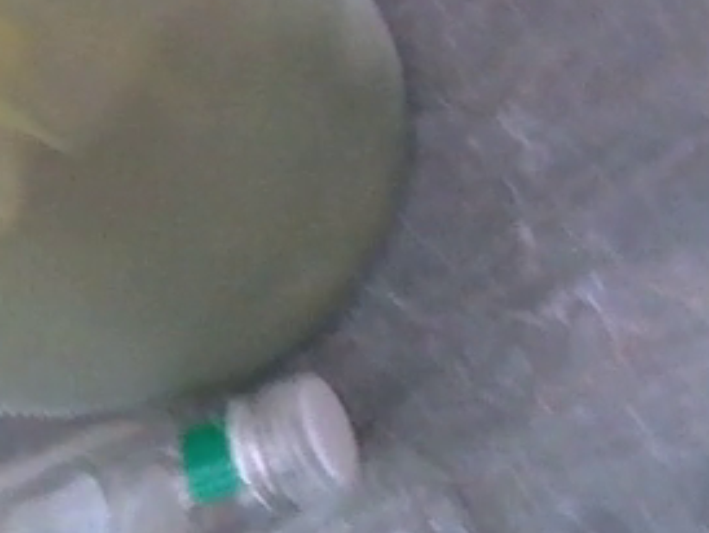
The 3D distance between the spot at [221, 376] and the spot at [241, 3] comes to 15 centimetres.
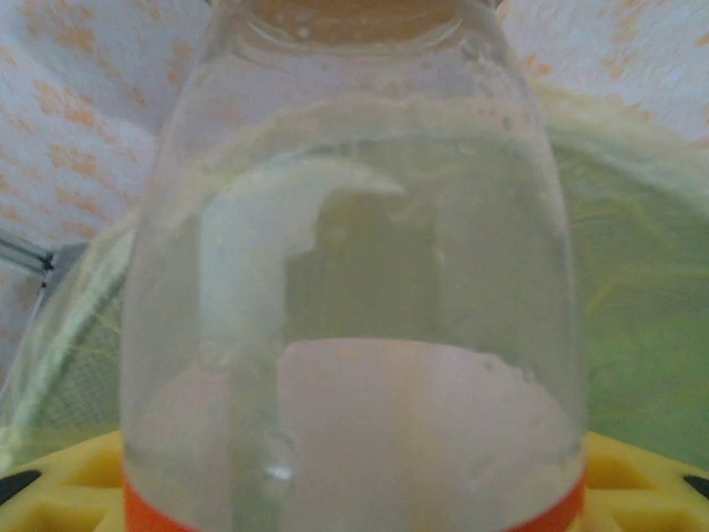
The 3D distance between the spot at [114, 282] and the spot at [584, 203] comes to 18 centimetres.
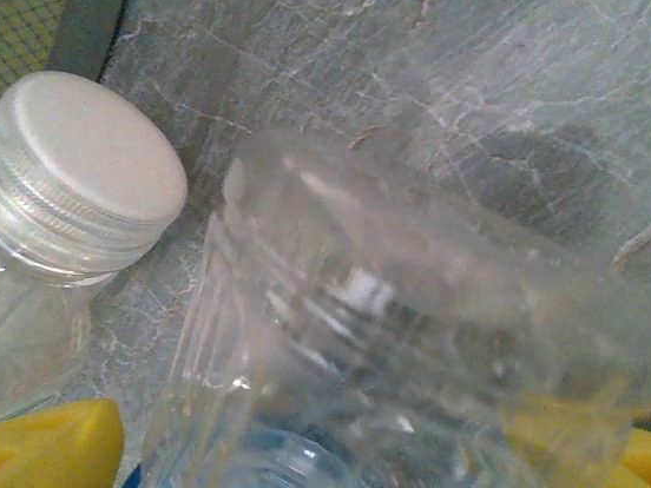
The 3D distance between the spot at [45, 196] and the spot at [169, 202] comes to 2 centimetres.
